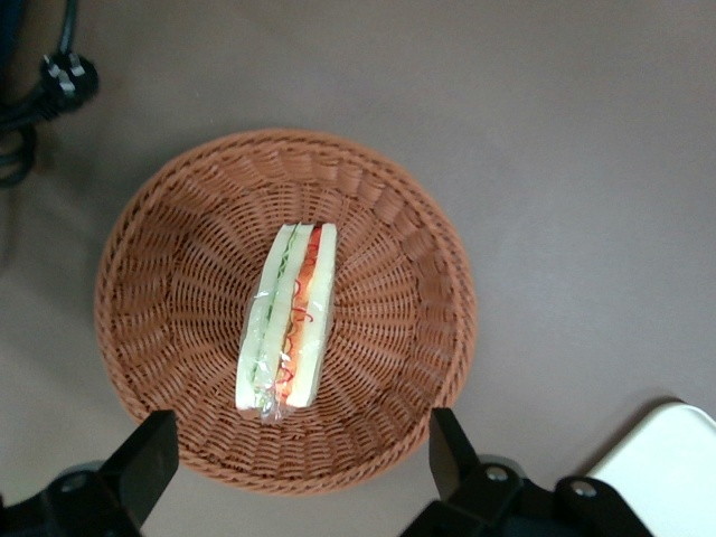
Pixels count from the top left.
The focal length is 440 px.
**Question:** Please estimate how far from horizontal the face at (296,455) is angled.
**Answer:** 58°

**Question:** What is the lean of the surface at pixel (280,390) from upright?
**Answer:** 75°

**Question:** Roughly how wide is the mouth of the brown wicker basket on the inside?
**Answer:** 11 inches

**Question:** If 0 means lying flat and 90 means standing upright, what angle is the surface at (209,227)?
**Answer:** 2°

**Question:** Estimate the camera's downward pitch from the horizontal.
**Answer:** 81°

